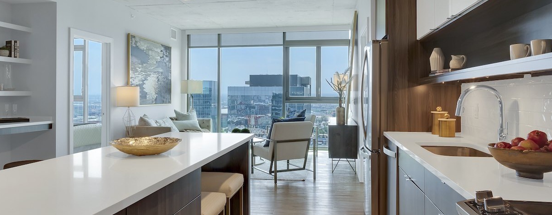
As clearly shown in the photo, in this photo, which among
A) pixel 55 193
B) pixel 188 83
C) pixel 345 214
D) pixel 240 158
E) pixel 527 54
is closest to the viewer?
pixel 55 193

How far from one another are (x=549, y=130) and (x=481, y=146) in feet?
1.78

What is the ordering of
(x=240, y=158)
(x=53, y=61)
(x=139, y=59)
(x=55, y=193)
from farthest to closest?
(x=139, y=59) → (x=53, y=61) → (x=240, y=158) → (x=55, y=193)

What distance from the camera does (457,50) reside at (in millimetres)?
3153

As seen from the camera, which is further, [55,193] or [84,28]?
[84,28]

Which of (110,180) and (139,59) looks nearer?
(110,180)

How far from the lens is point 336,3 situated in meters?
6.02

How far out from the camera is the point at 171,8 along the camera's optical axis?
6181 millimetres

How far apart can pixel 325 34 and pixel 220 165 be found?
541cm

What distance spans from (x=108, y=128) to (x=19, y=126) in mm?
1708

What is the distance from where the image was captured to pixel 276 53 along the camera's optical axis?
8.08 meters

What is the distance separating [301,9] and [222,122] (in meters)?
3.08

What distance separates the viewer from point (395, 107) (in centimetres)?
328

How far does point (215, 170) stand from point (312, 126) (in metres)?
2.61

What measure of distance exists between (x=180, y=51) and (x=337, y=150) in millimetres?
4250

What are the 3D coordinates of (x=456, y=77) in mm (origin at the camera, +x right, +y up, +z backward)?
(1073, 176, -2425)

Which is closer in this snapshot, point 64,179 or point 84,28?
point 64,179

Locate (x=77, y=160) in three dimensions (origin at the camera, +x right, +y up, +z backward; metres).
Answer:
(-1.01, -0.27, -1.96)

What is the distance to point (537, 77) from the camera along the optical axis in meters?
2.04

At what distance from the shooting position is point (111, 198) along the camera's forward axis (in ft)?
3.96

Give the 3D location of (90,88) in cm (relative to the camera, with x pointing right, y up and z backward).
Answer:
(-260, 26, -540)

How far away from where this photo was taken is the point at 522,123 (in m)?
2.19

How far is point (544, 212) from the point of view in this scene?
3.49ft
